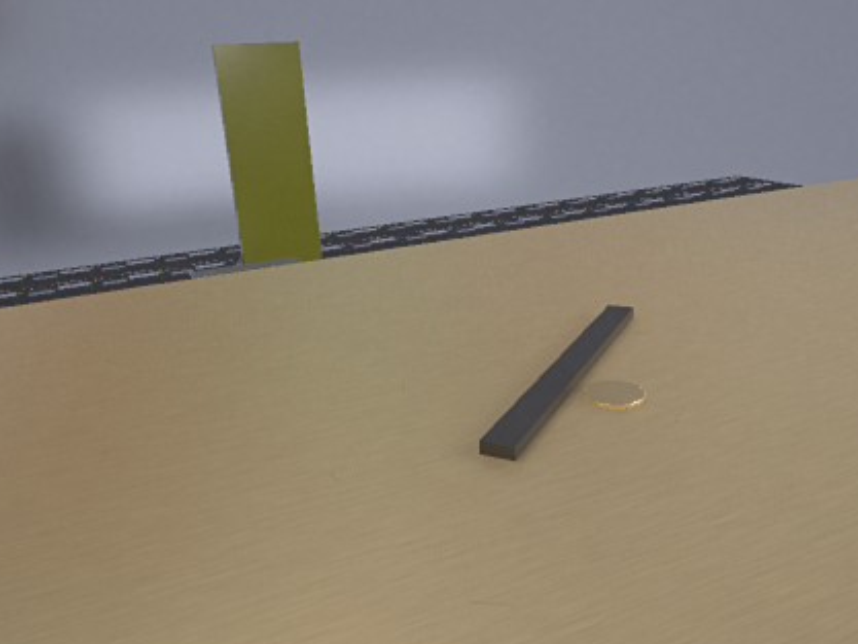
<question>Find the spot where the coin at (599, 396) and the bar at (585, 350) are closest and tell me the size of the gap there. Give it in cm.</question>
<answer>0.5</answer>
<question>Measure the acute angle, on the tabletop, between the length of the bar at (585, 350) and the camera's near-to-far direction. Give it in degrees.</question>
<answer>30</answer>
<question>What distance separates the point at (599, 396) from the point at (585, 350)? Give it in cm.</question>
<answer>4.2</answer>
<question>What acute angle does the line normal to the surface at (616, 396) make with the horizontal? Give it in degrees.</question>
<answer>88</answer>
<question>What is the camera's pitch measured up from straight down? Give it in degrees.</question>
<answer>71</answer>
